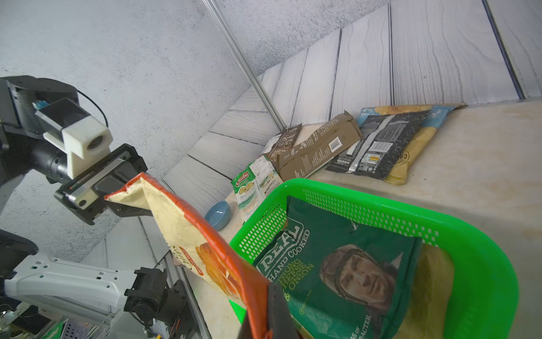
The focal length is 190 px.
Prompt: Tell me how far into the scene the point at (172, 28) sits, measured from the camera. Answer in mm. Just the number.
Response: 665

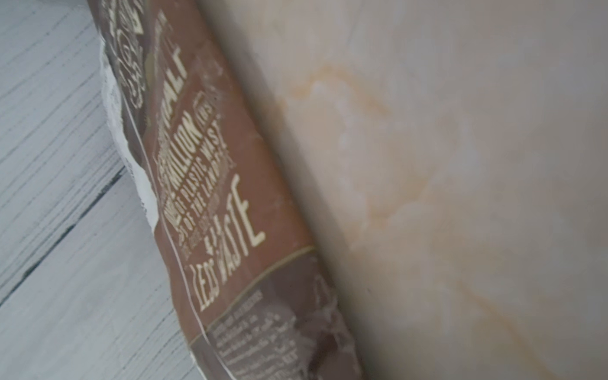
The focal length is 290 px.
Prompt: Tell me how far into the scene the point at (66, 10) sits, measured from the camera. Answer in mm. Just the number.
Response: 278

